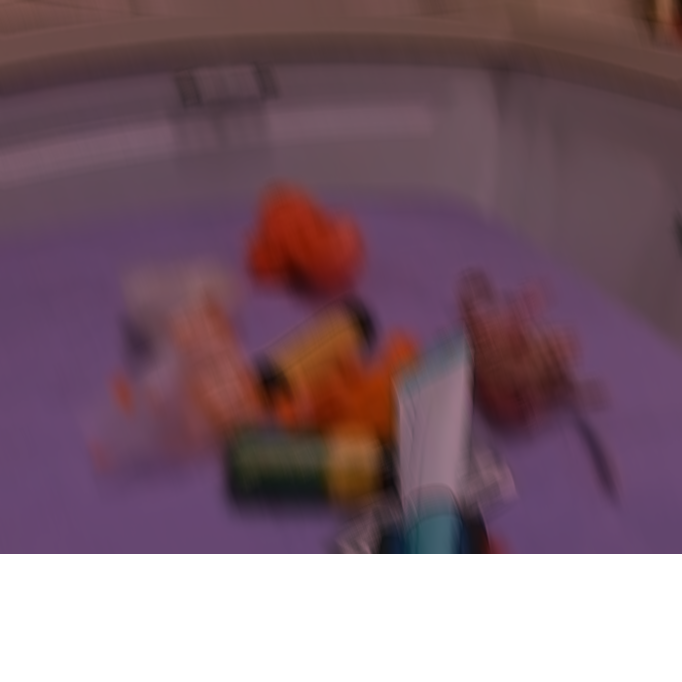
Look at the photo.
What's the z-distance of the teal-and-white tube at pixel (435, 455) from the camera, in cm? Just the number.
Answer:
12.5
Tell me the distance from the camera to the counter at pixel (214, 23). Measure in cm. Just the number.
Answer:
66.8
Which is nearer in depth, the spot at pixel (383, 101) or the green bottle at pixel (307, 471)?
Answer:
green bottle at pixel (307, 471)
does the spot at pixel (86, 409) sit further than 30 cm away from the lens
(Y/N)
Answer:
N.
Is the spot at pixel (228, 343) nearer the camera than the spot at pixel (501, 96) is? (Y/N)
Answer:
Y.
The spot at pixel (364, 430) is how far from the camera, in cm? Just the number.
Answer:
22.0
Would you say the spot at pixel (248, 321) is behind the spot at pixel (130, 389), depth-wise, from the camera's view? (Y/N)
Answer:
Y.
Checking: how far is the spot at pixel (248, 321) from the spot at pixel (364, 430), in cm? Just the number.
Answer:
12.5
